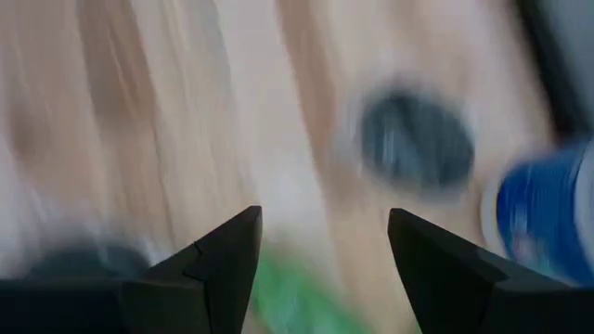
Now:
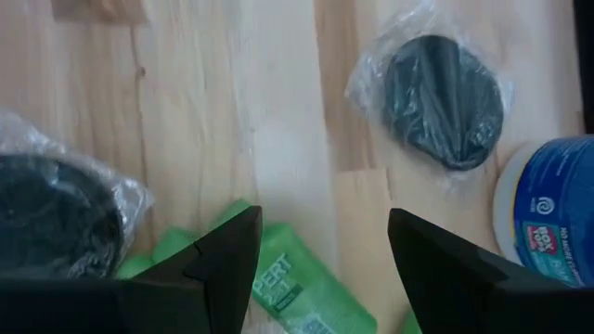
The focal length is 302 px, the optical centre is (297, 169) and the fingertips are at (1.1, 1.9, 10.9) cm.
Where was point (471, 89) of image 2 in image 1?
[438, 127]
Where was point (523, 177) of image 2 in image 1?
[499, 201]
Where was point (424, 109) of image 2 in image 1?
[400, 146]
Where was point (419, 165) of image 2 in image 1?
[405, 194]
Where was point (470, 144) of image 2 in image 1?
[445, 165]
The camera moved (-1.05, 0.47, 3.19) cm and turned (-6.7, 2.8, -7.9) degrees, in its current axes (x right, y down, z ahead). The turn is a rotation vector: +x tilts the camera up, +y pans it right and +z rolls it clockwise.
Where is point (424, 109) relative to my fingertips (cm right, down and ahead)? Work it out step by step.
Same point in image 1: (400, 146)
Lens distortion: small
With the camera's turn undone = (400, 146) rotated by (6.7, -2.8, 7.9) degrees = (390, 124)
Shift in x = 390 − 424 = -34 px
Pixels from centre = 390 − 297 = 93 px
Depth = (focal length × move right − pixels from centre × move ahead) ÷ shift = (302 × (-1.05) − 93 × 3.19) ÷ (-34) = (-317.1 − 296.67) ÷ (-34) = -613.77 ÷ (-34) = 18.1 cm
Right of the camera = (x − centre x) × depth ÷ focal length = (424 − 297) × 18.1 ÷ 302 = 7.6 cm
Down from the camera = (y − centre y) × depth ÷ focal length = (109 − 169) × 18.1 ÷ 302 = -3.6 cm
Offset = (right, down, depth) − fingertips = (7.6, -3.6, 18.1) − (1.1, 1.9, 10.9) = (6.5, -5.5, 7.2) cm
If I closed now, would that point be between the fingertips? no
